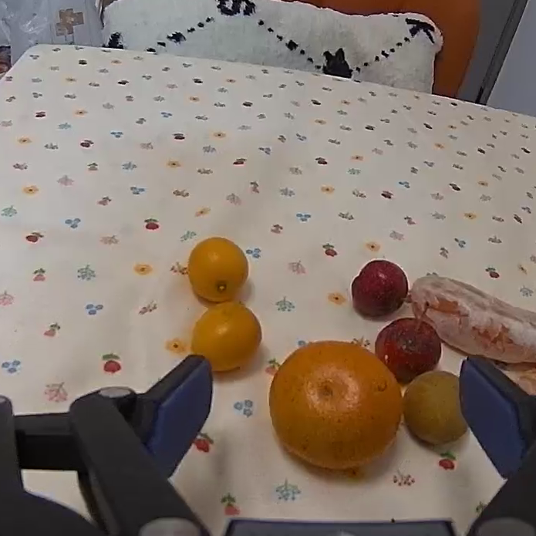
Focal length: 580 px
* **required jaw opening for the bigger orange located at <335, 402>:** 43 millimetres
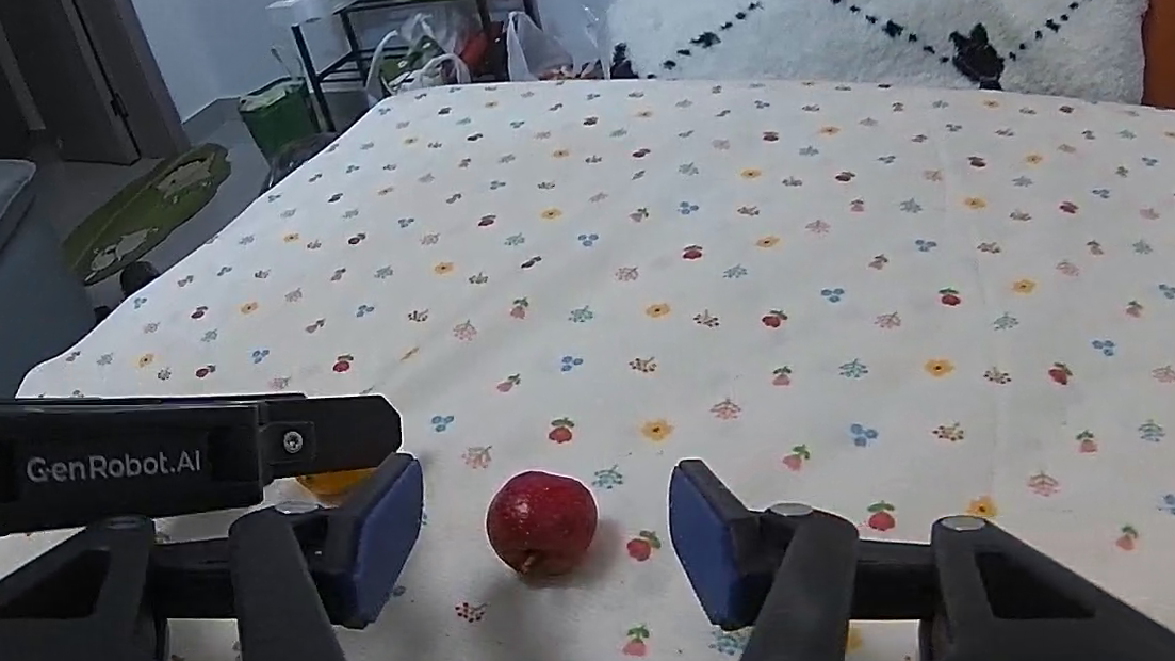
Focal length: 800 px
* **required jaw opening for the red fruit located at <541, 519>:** 26 millimetres
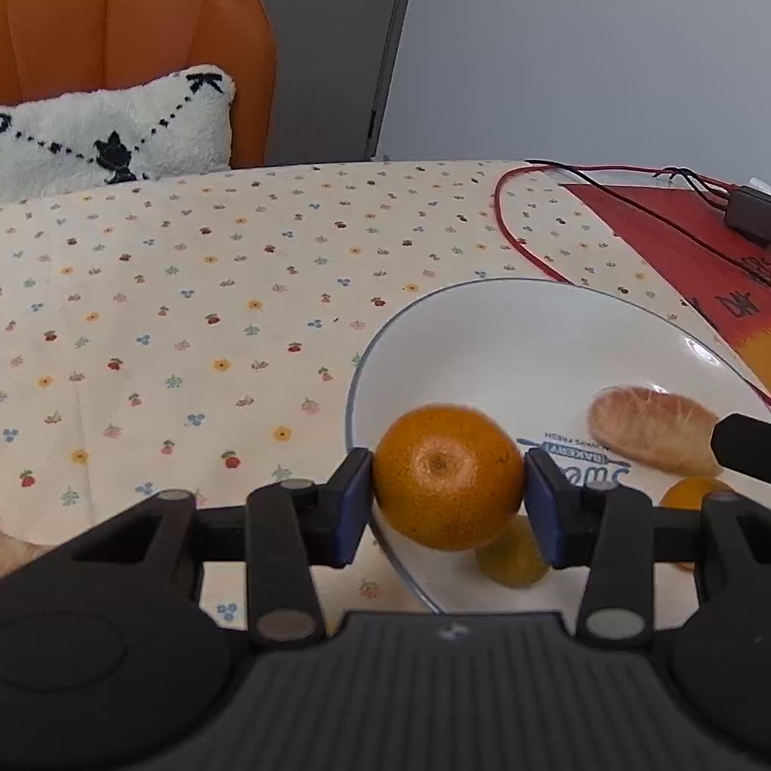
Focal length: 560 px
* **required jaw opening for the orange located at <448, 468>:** 38 millimetres
